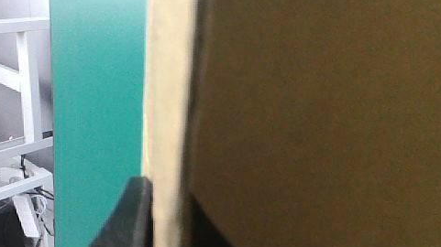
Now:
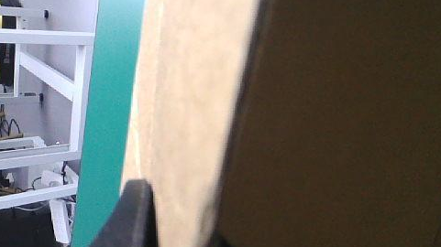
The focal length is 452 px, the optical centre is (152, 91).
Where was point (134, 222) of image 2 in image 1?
on the gripper
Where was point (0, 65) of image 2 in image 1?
out of view
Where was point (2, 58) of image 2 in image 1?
out of view
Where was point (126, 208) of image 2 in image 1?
on the gripper
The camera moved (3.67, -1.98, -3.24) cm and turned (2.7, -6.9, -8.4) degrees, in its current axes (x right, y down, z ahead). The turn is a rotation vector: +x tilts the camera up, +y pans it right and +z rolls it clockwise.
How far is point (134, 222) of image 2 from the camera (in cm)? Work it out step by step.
Same point in image 1: it moves with the camera, so can't triangulate
Estimated depth ≈ 9.1 cm
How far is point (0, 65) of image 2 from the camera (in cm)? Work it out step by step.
Same point in image 1: out of view, so can't triangulate
Estimated depth ≈ 449.5 cm
